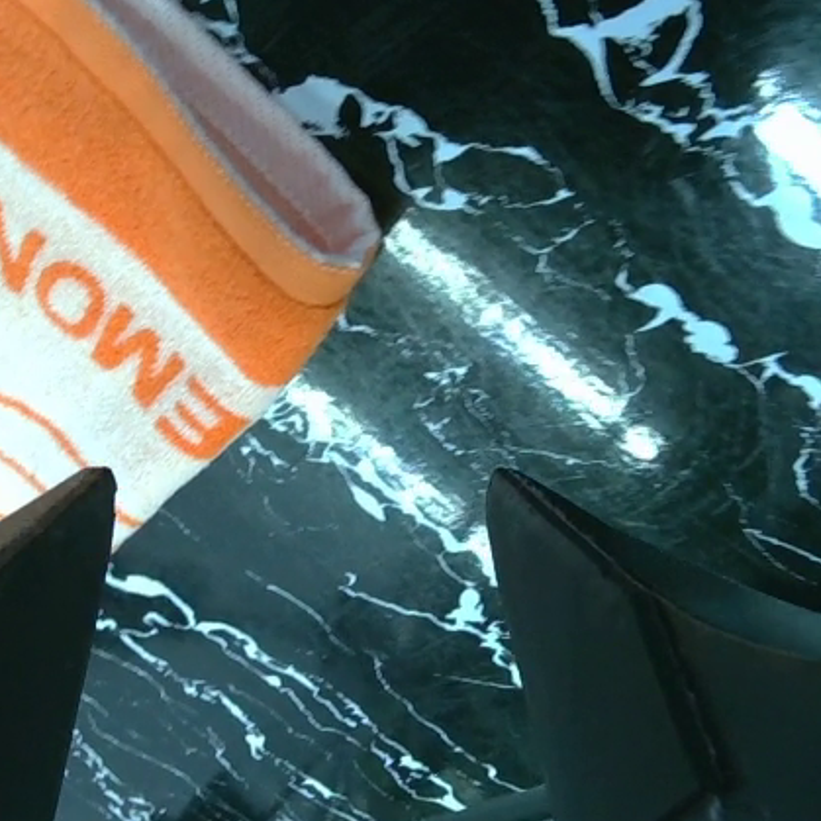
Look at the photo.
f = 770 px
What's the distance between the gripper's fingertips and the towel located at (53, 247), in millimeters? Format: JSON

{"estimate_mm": 127}

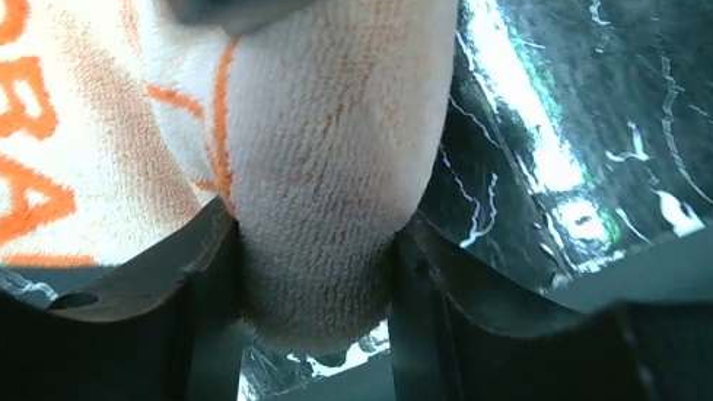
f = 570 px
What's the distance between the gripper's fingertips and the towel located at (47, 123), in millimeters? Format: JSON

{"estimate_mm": 75}

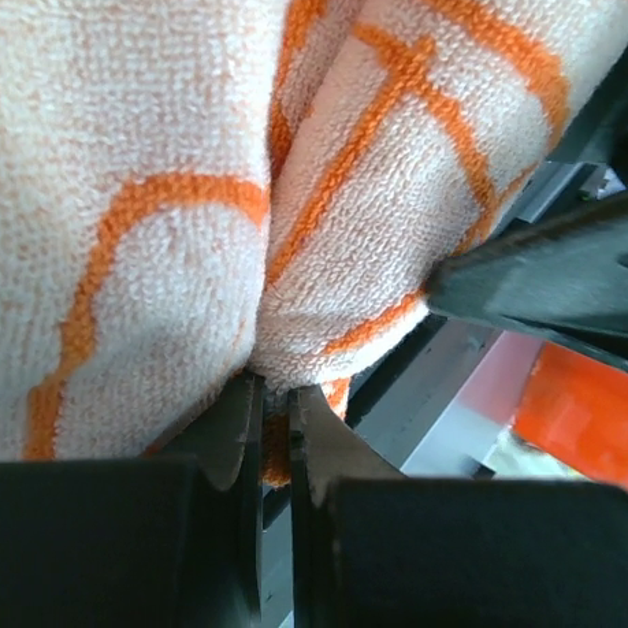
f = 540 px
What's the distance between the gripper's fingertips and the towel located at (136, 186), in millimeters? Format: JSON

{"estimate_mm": 86}

